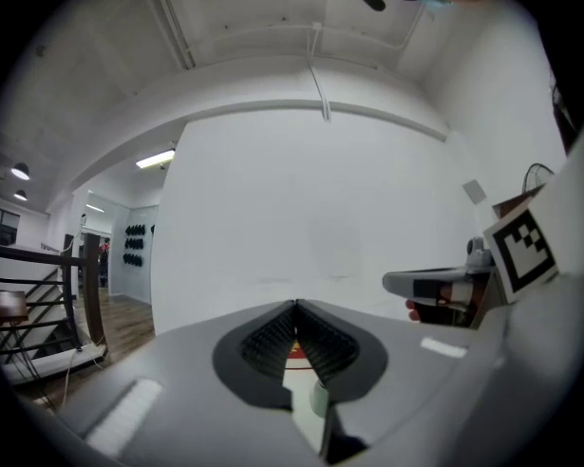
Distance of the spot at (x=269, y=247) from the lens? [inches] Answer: 25 in.
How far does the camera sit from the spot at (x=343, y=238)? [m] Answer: 0.64 m.
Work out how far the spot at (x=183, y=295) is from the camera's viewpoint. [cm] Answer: 58 cm.
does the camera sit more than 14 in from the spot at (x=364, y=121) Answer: Yes.
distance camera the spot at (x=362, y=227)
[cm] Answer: 65 cm.
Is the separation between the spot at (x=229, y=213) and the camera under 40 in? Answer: Yes.
